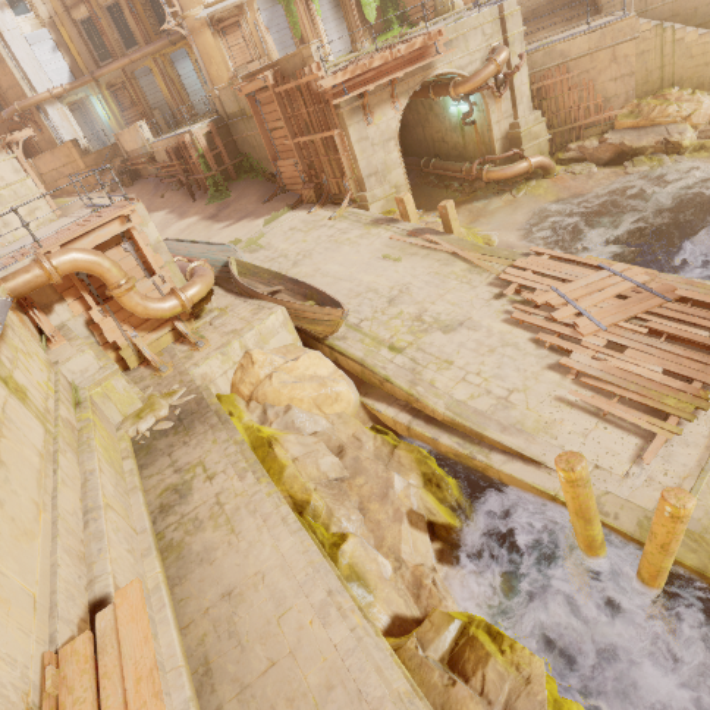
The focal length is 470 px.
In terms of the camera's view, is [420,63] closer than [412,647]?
No

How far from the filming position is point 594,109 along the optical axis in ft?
62.1

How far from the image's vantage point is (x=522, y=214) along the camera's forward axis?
1835 cm

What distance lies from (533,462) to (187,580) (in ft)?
20.1

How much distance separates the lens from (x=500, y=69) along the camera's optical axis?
16.9 m

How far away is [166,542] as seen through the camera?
648 cm

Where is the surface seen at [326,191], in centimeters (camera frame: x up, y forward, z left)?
(655, 1860, 119)

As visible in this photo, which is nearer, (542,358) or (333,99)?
(542,358)

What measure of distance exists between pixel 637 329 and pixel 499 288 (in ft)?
11.2

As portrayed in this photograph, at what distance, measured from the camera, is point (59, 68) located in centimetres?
3009

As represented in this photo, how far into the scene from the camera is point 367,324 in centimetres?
1244

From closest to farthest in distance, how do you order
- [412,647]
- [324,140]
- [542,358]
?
[412,647] → [542,358] → [324,140]

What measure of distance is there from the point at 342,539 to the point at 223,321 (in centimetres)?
673

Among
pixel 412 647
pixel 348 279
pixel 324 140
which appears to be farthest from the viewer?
pixel 324 140

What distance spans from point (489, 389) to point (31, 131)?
30650 mm

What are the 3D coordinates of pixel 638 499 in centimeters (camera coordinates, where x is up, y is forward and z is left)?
(-227, 772, -445)

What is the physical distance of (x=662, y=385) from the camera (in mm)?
9104

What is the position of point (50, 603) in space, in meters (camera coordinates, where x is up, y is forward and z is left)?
(-2.14, 3.95, 2.63)

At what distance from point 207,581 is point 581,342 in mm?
8607

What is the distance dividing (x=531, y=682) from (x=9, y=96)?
136 ft

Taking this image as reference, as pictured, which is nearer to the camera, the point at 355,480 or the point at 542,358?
the point at 355,480

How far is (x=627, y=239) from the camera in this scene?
15.7 m

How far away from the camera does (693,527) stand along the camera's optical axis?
7.20 meters
